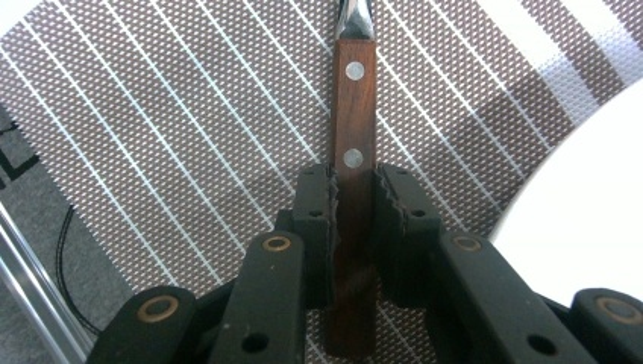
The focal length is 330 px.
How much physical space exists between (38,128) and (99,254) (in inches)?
30.68

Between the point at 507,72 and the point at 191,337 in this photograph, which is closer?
the point at 191,337

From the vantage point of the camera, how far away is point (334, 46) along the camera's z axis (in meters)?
0.11

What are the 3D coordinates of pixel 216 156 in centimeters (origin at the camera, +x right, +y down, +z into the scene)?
(-3.5, -0.9, 11.0)

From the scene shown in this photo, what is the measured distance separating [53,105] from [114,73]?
0.02 meters

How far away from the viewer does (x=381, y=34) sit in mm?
110

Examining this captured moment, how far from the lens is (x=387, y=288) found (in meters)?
0.08

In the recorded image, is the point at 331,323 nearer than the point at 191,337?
No

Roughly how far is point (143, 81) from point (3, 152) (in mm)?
926

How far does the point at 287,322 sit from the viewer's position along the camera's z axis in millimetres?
52

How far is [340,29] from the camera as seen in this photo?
0.10 meters

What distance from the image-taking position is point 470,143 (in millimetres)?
110

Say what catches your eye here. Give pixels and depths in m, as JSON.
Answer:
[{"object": "fork", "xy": [352, 114], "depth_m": 0.091}]

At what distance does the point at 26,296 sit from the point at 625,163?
1.02 metres

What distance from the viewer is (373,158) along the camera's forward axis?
0.300 feet

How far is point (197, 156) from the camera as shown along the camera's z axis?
0.363 feet

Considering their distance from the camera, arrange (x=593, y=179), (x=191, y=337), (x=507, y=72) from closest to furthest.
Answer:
(x=191, y=337) → (x=593, y=179) → (x=507, y=72)

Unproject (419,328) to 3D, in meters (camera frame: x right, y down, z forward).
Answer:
(0.033, 0.049, 0.109)
